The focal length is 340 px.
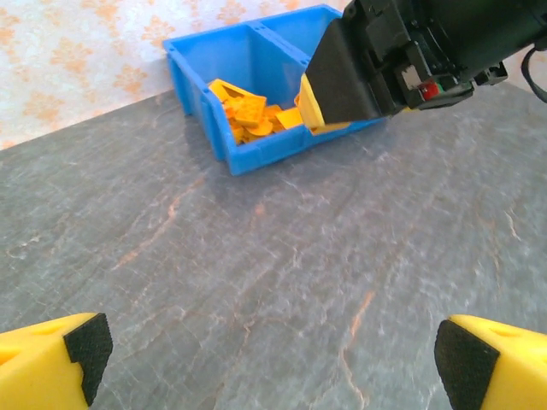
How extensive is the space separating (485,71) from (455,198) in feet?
0.96

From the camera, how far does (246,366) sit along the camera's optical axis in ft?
1.01

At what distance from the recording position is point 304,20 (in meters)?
0.59

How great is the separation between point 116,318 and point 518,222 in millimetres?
479

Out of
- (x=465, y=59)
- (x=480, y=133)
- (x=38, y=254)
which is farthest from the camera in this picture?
(x=480, y=133)

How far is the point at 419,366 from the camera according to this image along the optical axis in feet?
1.00

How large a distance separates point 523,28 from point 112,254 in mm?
405

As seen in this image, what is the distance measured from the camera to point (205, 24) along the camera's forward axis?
0.60 meters

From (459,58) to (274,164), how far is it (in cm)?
33.6

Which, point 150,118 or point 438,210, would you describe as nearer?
point 438,210

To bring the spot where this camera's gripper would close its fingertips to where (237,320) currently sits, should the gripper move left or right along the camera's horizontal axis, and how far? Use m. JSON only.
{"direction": "left", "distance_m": 0.033}

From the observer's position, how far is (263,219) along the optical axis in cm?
42.0

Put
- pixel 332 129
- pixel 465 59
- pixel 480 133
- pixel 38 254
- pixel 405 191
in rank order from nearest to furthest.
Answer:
1. pixel 465 59
2. pixel 332 129
3. pixel 38 254
4. pixel 405 191
5. pixel 480 133

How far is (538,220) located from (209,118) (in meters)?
0.43

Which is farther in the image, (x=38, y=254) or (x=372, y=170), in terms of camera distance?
(x=372, y=170)

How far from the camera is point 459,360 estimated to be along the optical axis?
84 mm

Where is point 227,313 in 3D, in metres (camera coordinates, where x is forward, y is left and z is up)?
(0.341, 0.042, -0.110)

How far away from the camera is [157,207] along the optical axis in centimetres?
43.6

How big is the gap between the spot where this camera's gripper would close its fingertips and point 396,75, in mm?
148

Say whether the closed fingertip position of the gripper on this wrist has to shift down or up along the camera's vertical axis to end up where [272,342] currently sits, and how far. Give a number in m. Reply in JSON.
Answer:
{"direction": "down", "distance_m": 0.097}

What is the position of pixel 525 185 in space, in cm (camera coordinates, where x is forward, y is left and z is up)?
(45.4, -34.9, 2.7)

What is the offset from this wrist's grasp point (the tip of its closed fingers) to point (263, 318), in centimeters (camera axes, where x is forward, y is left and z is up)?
(24.4, 0.7, -7.8)

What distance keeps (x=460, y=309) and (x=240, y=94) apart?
433mm

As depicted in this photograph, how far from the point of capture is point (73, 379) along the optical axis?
78mm

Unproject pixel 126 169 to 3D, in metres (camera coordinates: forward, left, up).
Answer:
(0.485, 0.208, 0.053)

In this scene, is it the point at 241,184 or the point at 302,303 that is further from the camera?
the point at 241,184

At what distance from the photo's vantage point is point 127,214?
42.9cm
